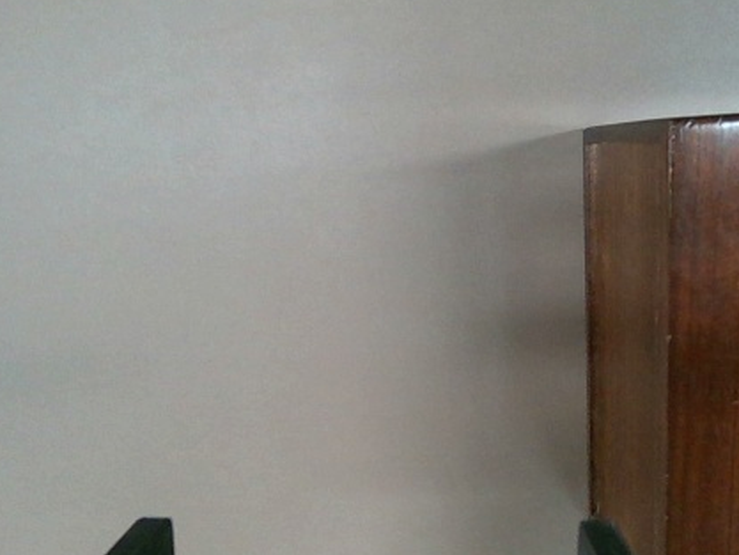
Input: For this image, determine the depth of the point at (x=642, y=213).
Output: It's about 39.2 cm away.
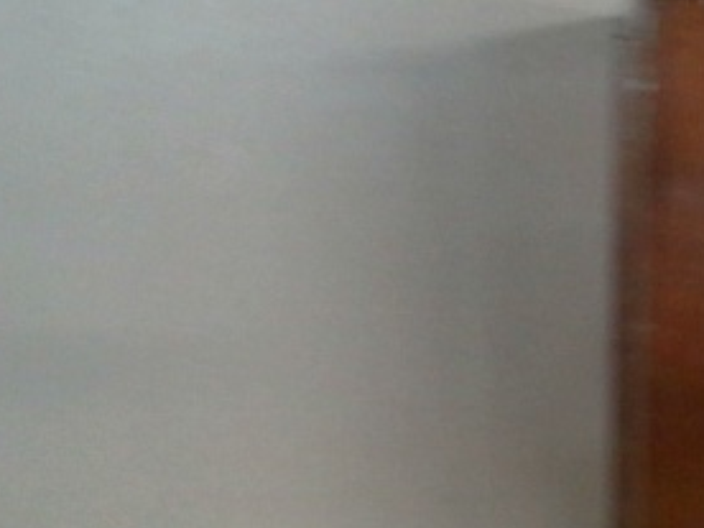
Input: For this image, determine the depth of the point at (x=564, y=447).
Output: It's about 56.7 cm away.
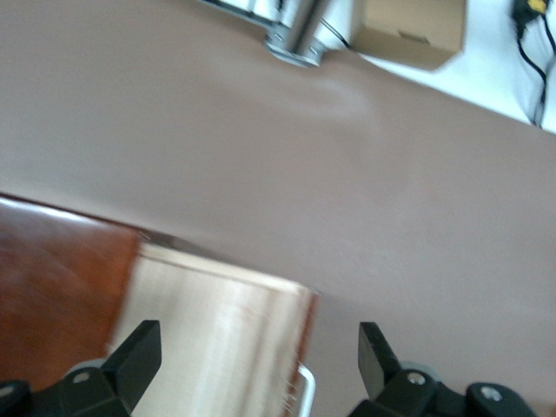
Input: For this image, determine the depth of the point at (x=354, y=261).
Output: It's about 50.9 cm away.
